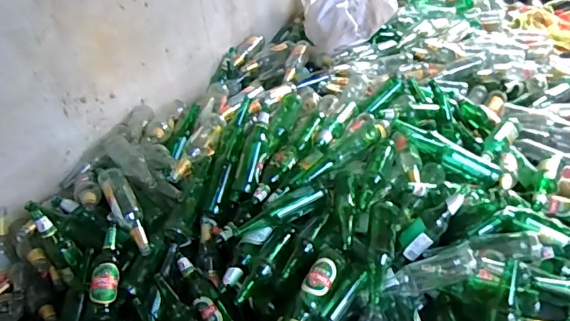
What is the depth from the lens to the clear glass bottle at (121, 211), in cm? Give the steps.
Edges: (108, 169), (145, 255)
True size parallel to the image plane ~ 25.0 cm
Size in the image = sqrt((145 - 108)**2 + (255 - 169)**2) = 94 px
Focal length ~ 460 px
Depth = focal length * true size / size in the image = 460 * 25.0 / 94 = 122.3 cm
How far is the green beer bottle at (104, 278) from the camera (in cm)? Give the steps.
Edges: (114, 223), (99, 319)
True size parallel to the image plane ~ 23.3 cm
Size in the image = sqrt((114 - 99)**2 + (319 - 223)**2) = 97 px
Depth = focal length * true size / size in the image = 460 * 23.3 / 97 = 110.5 cm
